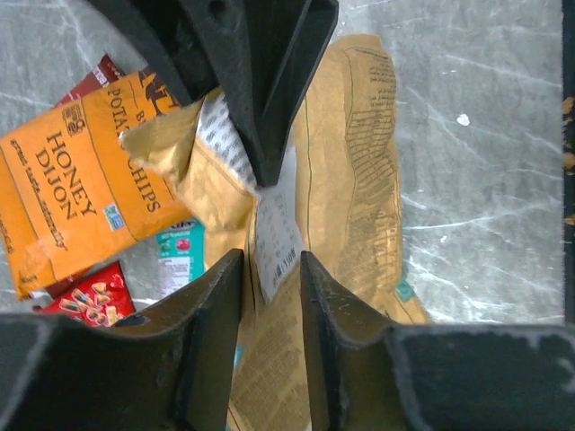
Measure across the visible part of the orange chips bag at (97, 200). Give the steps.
Physical size ≈ 16.2 cm
Edge pixels: (53, 110), (122, 249)
Size in the image = sqrt((122 - 53)^2 + (249 - 110)^2) = 155 px
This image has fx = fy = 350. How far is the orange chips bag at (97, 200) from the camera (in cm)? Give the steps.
Distance from the camera = focal length * physical size / size in the image = 350 * 16.2 / 155 = 36.6 cm
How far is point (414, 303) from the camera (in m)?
0.302
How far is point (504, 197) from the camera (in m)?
0.289
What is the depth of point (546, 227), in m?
0.281
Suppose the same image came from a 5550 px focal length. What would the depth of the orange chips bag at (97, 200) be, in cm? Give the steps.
Distance from the camera = focal length * physical size / size in the image = 5550 * 16.2 / 155 = 580.1 cm
